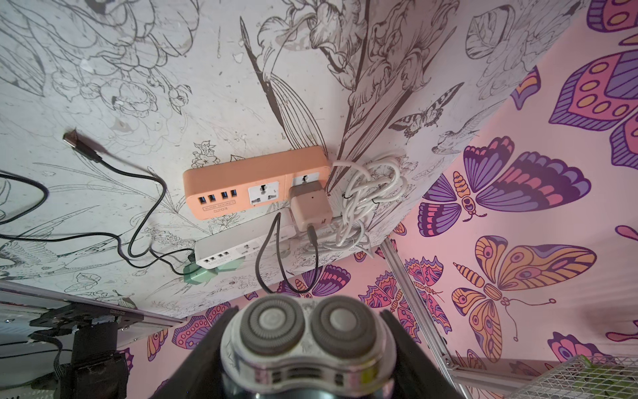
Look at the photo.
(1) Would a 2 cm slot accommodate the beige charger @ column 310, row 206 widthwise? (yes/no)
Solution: no
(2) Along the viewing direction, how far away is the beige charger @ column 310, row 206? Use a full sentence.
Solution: The camera is separated from the beige charger @ column 310, row 206 by 26 cm.
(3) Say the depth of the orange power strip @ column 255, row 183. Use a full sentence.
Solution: Along the camera's viewing axis, the orange power strip @ column 255, row 183 is 24 cm out.
